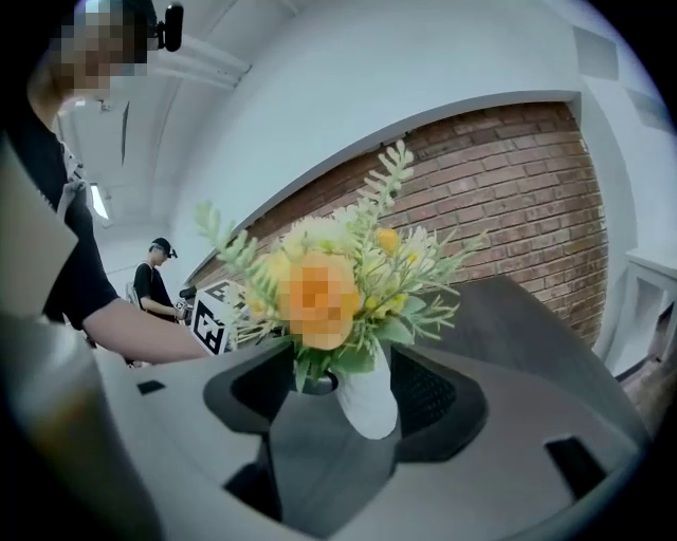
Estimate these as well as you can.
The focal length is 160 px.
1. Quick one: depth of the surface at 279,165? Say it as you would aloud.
Seventy-four centimetres
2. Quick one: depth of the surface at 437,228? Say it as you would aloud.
Fifty-nine centimetres
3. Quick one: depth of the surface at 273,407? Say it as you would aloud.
Six centimetres
